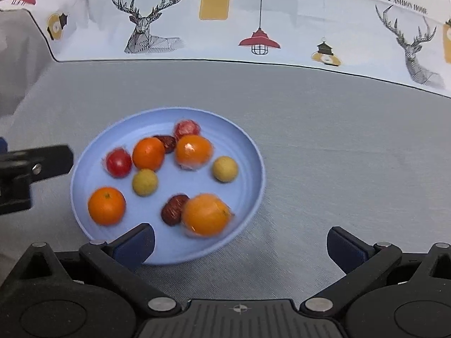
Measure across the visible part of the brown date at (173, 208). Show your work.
Actual size ~ 3.0 cm
Edges: (167, 225), (179, 194)
Size in the image = sqrt((179 - 167)**2 + (225 - 194)**2) = 33 px
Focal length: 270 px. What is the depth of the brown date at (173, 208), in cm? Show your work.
Depth = focal length * actual size / size in the image = 270 * 3.0 / 33 = 24.5 cm
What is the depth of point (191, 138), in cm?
27.1
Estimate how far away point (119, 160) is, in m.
0.256
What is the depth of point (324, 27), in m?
0.498
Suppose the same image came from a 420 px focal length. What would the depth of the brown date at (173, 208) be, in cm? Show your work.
Depth = focal length * actual size / size in the image = 420 * 3.0 / 33 = 38.2 cm
